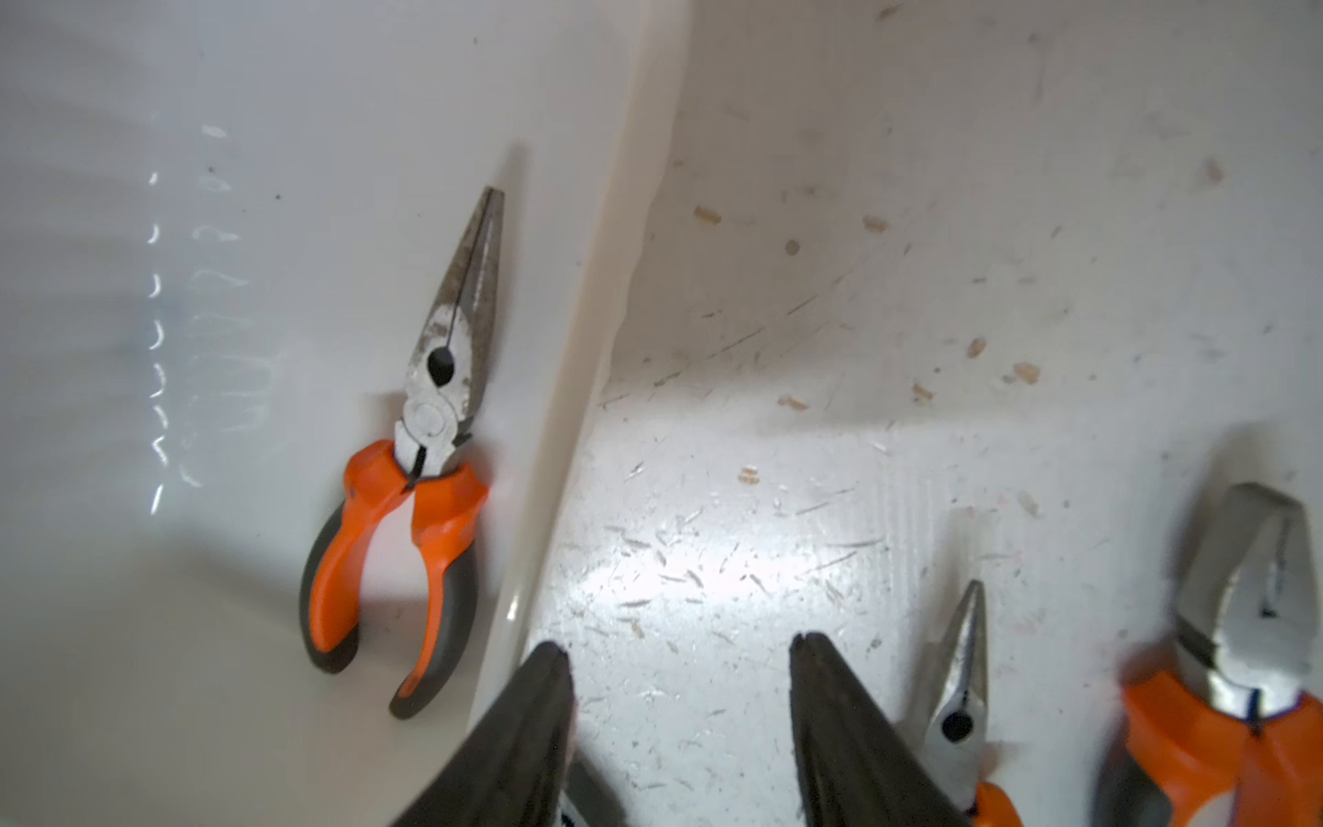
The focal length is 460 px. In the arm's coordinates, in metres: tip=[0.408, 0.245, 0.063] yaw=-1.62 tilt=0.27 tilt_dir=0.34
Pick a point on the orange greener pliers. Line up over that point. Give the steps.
Orange greener pliers: pixel (402, 466)
Where the gripper would land: (688, 540)
Error right in the image ≈ -0.085 m
Error up in the image ≈ 0.023 m
Image right, in the arm's axes = (cos(yaw), sin(yaw)) = (cos(-1.62), sin(-1.62)) = (-0.049, -0.999)
Image up, in the arm's axes = (-sin(yaw), cos(yaw)) = (0.999, -0.049)
Move = error right × image right + error up × image up = -0.085 × (-0.049, -0.999) + 0.023 × (0.999, -0.049) = (0.027, 0.084) m
Target = tip + move = (0.408, 0.245) + (0.027, 0.084) = (0.435, 0.329) m
Length of the move = √(0.027² + 0.084²) = 0.088 m
Already lined up (within 0.02 m)? 0.088 ≥ 0.02, so no
